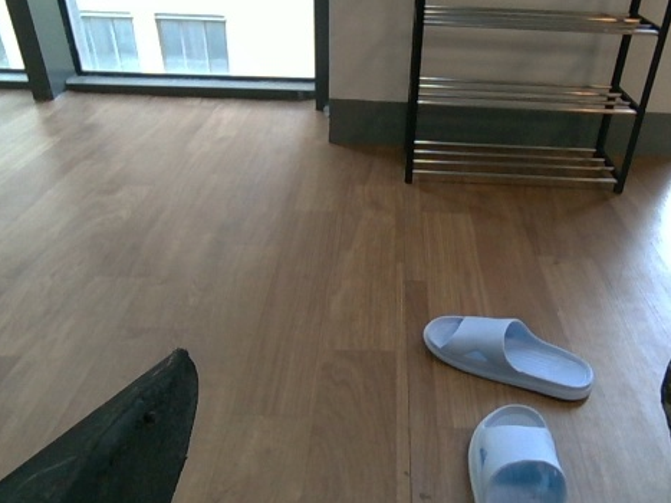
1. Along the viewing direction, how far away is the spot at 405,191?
1.282 m
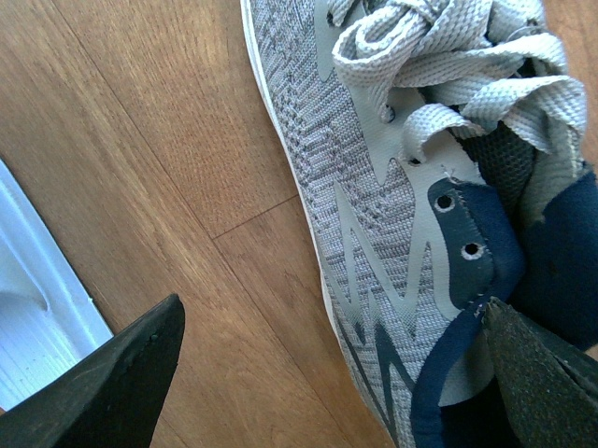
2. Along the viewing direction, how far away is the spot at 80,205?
0.199 m
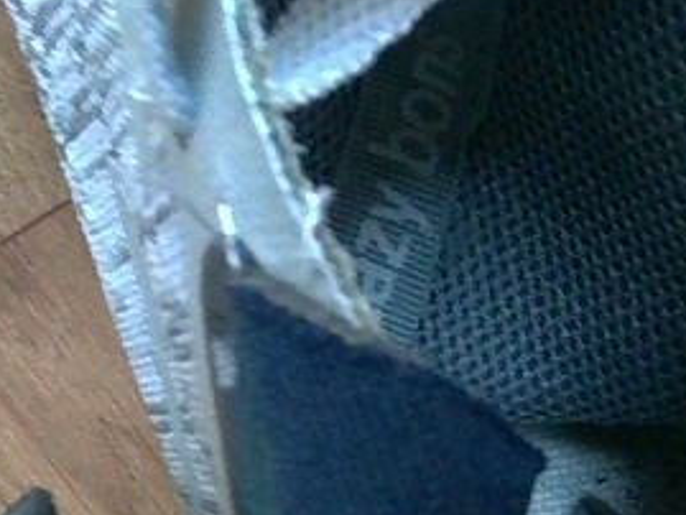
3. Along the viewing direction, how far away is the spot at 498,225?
0.111 m
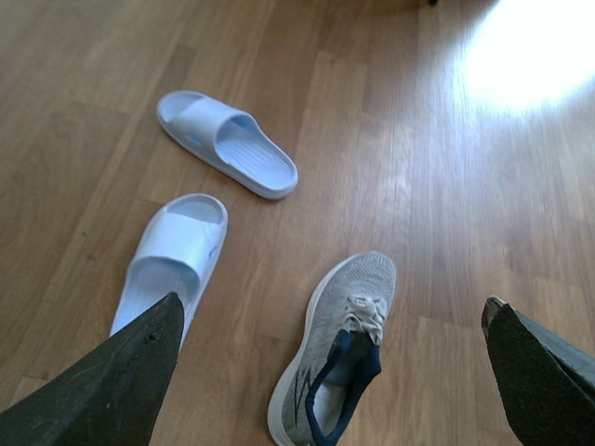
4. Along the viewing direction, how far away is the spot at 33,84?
0.575 m
